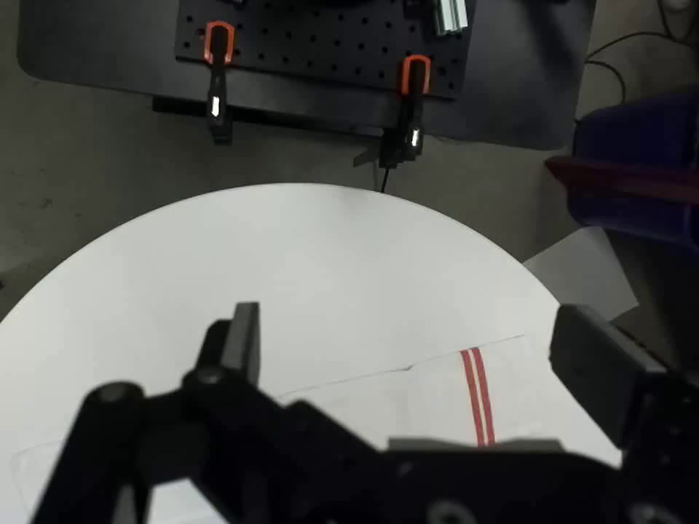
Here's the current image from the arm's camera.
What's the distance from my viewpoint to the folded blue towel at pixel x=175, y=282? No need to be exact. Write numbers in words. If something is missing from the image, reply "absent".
absent
